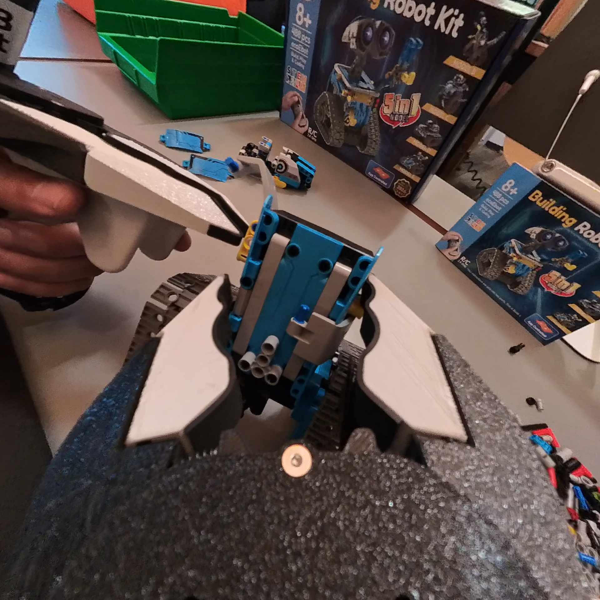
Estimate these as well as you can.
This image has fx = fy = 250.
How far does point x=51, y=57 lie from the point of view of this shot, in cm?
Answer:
44.8 centimetres
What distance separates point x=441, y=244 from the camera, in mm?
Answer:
373 millimetres
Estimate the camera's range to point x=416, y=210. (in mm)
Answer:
431 millimetres
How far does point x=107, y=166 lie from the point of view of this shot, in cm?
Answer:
10.0 centimetres
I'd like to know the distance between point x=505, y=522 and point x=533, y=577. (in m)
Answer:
0.008 metres
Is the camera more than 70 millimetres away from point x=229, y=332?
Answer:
yes
